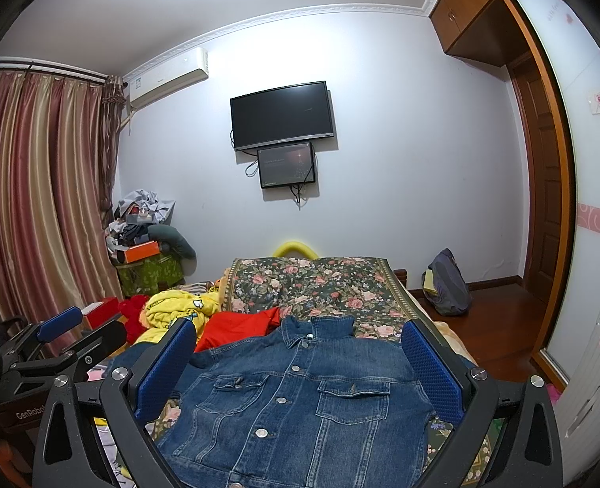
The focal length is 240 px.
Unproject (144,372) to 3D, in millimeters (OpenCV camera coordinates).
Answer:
(-54, 44, 63)

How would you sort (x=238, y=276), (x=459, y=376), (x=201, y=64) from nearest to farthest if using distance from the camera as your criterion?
(x=459, y=376) < (x=238, y=276) < (x=201, y=64)

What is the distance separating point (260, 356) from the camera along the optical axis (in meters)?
0.547

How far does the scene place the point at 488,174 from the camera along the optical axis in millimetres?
1495

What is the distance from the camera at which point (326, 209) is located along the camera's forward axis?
5.753 feet

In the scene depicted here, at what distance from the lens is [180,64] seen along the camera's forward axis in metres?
1.464

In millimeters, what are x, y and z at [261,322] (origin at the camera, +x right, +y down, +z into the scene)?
(-113, 231, 683)

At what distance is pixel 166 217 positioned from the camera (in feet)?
5.916

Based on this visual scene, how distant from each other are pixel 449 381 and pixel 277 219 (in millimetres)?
1786

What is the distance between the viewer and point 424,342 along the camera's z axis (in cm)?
8.5

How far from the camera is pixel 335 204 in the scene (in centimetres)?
173.8

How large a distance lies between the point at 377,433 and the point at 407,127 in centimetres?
183.8

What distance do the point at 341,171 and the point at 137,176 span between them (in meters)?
1.868

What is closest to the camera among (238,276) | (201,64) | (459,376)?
(459,376)

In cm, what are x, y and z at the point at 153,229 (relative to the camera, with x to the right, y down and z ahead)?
(-110.9, -11.7, 161.0)

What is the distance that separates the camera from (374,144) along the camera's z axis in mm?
1596

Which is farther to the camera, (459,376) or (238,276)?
(238,276)

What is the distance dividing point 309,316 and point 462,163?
1.711m

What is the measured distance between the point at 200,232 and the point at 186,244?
161 mm

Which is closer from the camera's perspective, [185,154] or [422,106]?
[422,106]

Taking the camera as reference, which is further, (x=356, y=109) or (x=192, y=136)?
(x=192, y=136)

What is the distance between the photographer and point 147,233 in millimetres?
1554

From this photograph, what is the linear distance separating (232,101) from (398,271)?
1.627 meters
